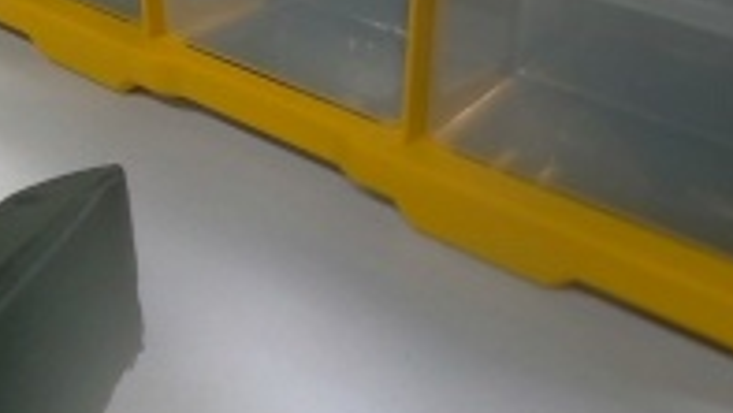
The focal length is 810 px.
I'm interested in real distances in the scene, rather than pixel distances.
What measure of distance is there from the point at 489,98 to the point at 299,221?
0.07 metres

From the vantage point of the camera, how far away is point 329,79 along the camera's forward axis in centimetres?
27.3

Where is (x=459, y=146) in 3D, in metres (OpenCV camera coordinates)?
(0.030, -0.019, 0.251)

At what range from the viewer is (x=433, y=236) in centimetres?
25.4

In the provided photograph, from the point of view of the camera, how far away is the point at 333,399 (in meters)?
0.20

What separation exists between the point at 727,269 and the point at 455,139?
0.09m

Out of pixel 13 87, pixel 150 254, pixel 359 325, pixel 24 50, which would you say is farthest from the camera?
pixel 24 50

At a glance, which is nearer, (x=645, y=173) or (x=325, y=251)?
(x=645, y=173)

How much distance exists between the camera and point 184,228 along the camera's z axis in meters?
0.26

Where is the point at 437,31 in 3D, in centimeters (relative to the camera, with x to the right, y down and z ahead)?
(2.1, -5.2, 23.7)

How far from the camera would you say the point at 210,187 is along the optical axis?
0.910 feet

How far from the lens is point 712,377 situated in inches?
8.21

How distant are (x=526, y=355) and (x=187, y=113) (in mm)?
168

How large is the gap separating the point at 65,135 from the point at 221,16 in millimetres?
71

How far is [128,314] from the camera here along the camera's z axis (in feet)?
0.31

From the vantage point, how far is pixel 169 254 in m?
0.25

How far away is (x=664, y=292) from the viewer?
0.695 ft

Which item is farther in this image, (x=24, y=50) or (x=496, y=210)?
(x=24, y=50)

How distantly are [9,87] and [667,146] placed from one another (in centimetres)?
25.4

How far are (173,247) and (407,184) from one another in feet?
0.24

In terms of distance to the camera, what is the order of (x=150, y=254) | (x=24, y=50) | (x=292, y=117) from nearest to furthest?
(x=150, y=254)
(x=292, y=117)
(x=24, y=50)

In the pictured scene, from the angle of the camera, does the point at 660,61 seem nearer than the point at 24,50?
Yes

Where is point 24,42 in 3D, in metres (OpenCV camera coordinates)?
(-0.148, -0.072, 0.364)
